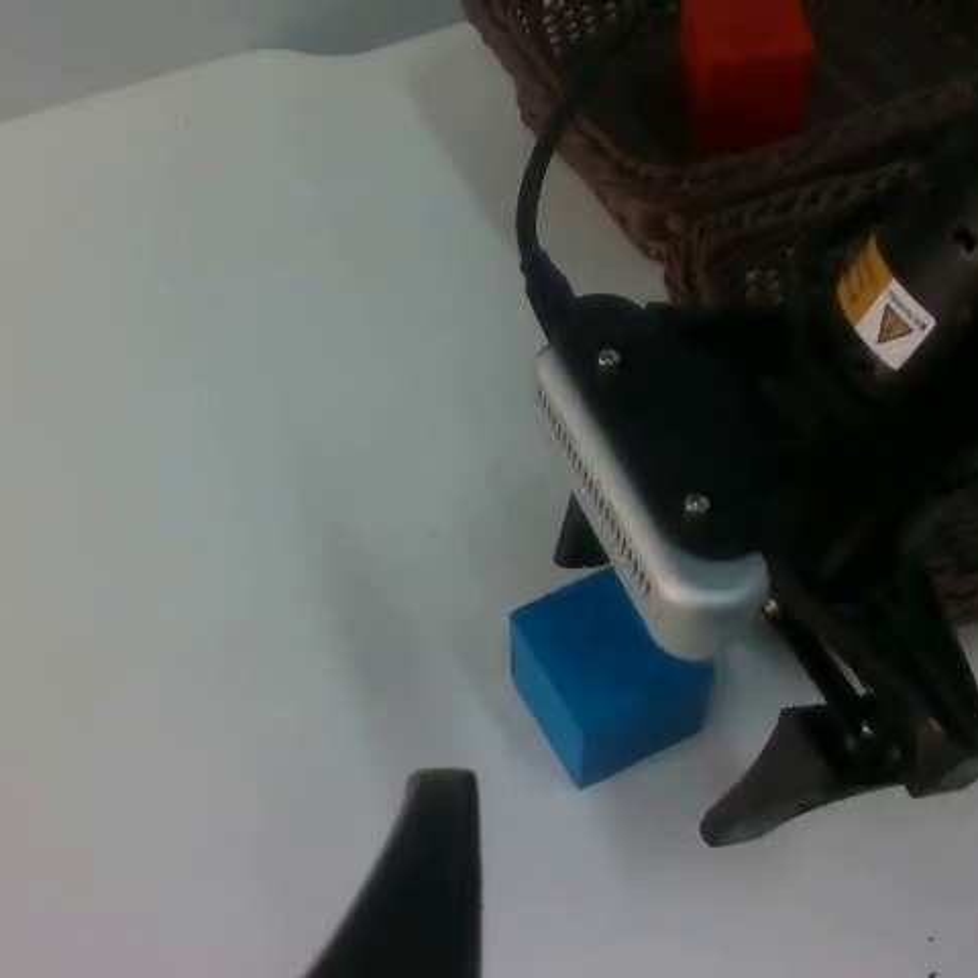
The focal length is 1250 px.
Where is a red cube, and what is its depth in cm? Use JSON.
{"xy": [744, 53], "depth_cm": 53.8}
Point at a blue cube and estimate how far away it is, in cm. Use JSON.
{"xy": [606, 681], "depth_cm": 39.7}
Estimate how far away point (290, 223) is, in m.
0.601
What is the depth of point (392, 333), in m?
0.557
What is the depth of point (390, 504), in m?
0.504
